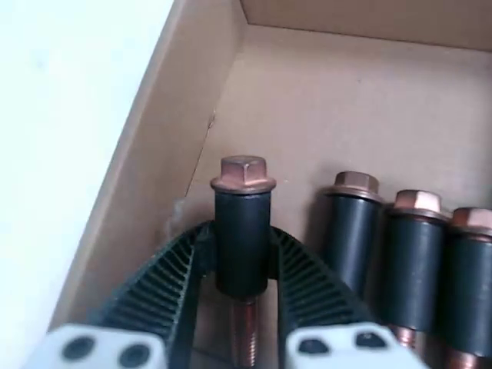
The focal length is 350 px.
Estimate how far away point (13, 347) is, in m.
0.153
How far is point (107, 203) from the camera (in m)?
0.118
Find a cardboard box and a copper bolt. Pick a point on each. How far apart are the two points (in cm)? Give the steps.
Cardboard box: at (324, 103), depth: about 15.8 cm
Copper bolt: at (243, 172), depth: about 11.6 cm
Gap across the image: about 4.9 cm
Depth gap = 15.8 - 11.6 = 4.2 cm
Total distance = sqrt(gap across the image^2 + depth gap^2) = sqrt(4.9^2 + 4.2^2) = 6.5 cm
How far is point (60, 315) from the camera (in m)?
0.109
